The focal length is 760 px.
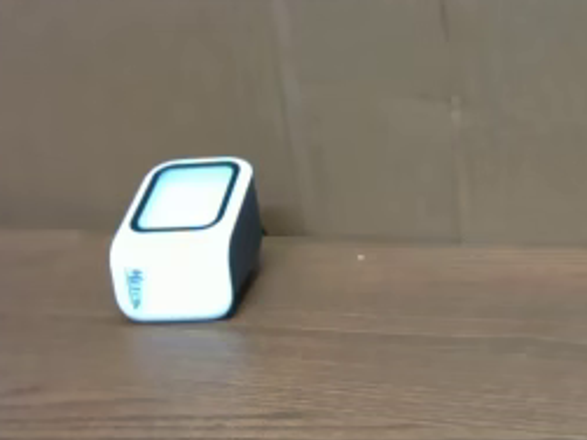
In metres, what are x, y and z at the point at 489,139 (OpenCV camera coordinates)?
(0.158, -0.066, 0.600)

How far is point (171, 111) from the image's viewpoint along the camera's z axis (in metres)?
0.730

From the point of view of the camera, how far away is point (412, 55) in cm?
60.4

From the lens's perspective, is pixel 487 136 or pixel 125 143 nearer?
pixel 487 136

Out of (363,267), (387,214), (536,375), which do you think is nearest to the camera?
(536,375)

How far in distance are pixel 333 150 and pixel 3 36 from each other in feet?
1.114

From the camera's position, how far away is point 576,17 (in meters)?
0.536

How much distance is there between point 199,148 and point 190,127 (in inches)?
0.80

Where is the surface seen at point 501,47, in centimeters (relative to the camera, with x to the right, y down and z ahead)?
(15.9, -13.1, 56.9)

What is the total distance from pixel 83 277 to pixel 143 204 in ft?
0.396

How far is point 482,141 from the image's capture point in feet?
1.979

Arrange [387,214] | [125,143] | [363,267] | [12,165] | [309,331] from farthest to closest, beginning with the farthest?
[12,165]
[125,143]
[387,214]
[363,267]
[309,331]

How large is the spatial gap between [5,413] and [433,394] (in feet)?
0.874

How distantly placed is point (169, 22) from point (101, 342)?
286 millimetres

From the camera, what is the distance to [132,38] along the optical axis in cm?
72.0

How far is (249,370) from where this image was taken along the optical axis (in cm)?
50.2

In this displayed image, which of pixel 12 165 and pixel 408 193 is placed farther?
pixel 12 165

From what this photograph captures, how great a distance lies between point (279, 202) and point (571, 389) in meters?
0.361

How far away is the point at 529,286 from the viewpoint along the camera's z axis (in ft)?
1.790

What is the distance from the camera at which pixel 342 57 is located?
0.632 meters

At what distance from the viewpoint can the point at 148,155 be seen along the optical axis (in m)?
0.762

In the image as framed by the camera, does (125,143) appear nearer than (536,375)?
No

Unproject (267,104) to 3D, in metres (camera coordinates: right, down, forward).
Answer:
(-0.019, -0.099, 0.681)
